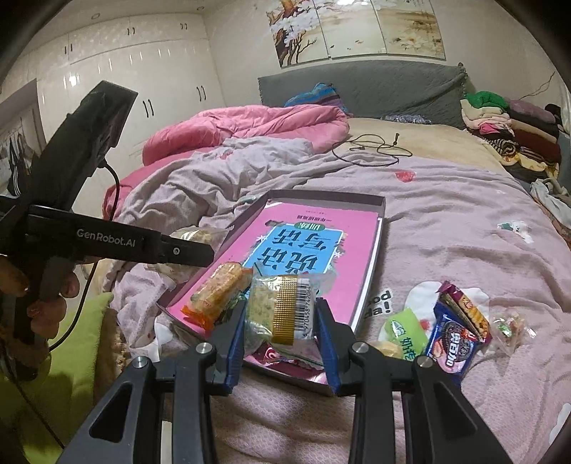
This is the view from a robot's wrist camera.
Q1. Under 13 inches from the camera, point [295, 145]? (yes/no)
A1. No.

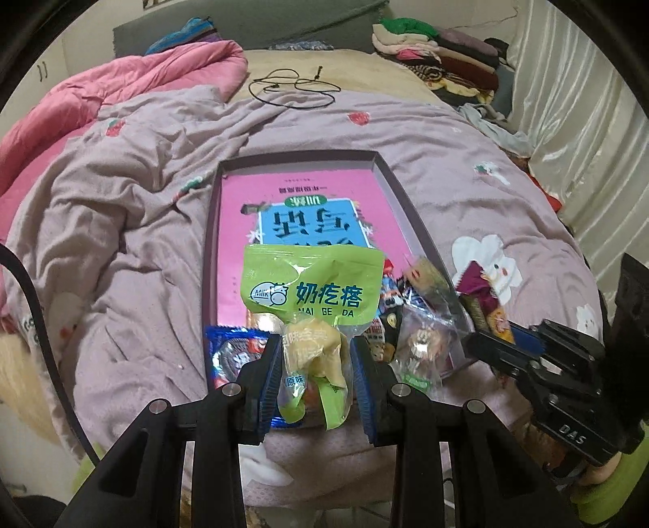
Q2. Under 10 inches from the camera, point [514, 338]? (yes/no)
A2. Yes.

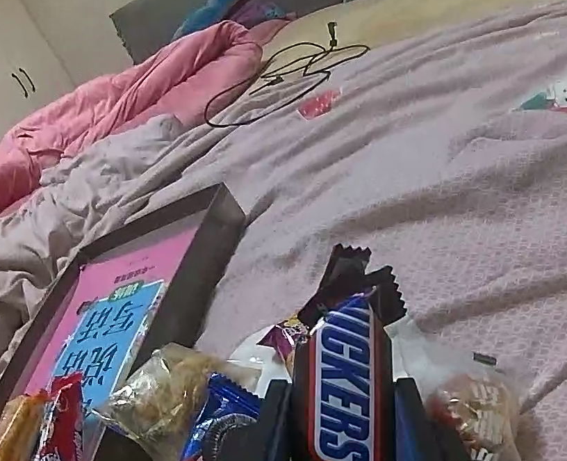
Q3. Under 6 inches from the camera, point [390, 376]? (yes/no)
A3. Yes.

